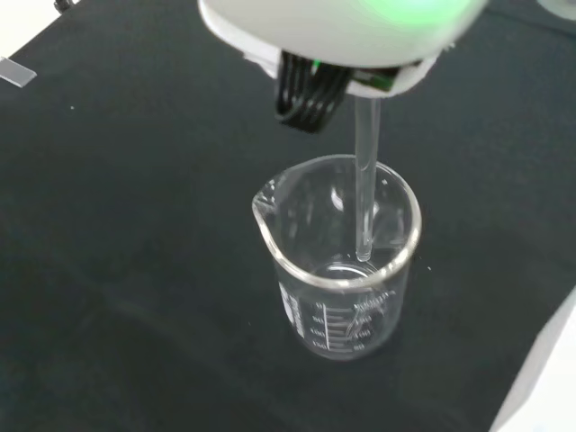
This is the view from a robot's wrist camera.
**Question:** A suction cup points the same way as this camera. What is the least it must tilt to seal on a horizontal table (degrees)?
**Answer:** 35°

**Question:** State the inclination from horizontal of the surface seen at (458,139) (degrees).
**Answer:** 0°

